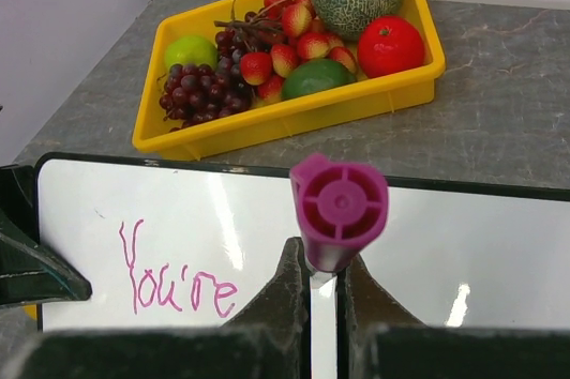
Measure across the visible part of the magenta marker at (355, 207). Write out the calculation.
Physical size ≈ 1.4 cm
Endpoints: (297, 217), (388, 202)
Size in pixels = sqrt((388 - 297)^2 + (217 - 202)^2) = 92 px
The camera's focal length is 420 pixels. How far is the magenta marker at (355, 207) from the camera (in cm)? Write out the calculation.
Distance = focal length * physical size / size in pixels = 420 * 1.4 / 92 = 6.4 cm
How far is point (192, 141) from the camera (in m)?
0.498
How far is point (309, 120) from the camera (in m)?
0.487
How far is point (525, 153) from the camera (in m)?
0.422
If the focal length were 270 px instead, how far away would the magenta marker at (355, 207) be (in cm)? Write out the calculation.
Distance = focal length * physical size / size in pixels = 270 * 1.4 / 92 = 4.1 cm
